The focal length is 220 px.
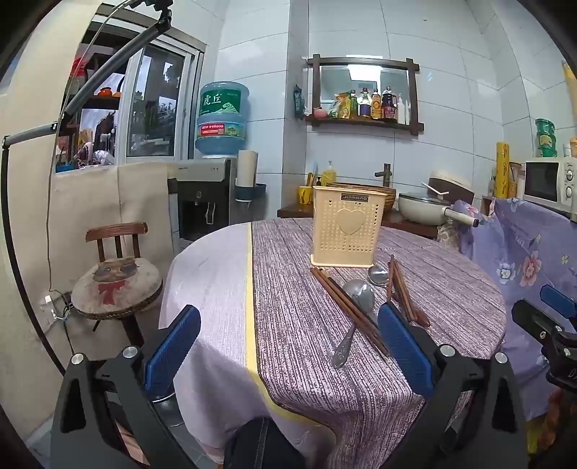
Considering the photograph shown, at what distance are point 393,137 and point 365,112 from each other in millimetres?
243

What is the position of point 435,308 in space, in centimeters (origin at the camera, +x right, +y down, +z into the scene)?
(23.3, 10.6, 28.5)

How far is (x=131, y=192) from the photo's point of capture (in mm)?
777

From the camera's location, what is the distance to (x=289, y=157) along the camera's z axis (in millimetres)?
1157

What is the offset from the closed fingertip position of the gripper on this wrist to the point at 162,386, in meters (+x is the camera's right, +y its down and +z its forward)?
(-0.047, 0.019, -0.071)

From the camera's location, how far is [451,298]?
0.306 metres

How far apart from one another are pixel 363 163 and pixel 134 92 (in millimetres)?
1392

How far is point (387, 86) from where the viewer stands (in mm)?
1050

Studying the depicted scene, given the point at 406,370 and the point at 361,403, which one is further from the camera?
the point at 361,403

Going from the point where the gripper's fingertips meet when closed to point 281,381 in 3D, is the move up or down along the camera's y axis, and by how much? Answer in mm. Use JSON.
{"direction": "down", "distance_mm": 95}

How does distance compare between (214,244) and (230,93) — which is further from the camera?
(230,93)

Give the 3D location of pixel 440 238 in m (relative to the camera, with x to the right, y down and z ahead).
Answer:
(0.701, -0.017, 0.856)

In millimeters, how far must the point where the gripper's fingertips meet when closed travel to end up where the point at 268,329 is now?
142

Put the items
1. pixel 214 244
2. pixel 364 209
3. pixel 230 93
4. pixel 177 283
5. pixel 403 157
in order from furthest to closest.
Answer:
pixel 403 157
pixel 230 93
pixel 214 244
pixel 364 209
pixel 177 283

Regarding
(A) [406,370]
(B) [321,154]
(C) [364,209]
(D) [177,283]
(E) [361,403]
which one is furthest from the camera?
(B) [321,154]

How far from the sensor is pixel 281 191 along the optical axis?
1.146 metres

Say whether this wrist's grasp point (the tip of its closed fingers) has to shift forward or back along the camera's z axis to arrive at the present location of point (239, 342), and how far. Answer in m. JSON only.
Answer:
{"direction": "forward", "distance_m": 0.095}

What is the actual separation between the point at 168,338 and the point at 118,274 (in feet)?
2.198

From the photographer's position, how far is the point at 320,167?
1414mm

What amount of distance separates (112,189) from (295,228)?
2.530 feet

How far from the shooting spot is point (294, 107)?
3.602 feet

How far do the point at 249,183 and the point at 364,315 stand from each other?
0.830 m

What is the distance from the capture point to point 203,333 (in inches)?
9.14

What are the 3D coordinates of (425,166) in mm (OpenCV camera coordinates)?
(881, -491, 1171)

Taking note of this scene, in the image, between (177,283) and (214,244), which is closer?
(177,283)

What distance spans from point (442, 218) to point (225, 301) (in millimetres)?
979

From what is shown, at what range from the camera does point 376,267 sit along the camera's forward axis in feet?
1.262
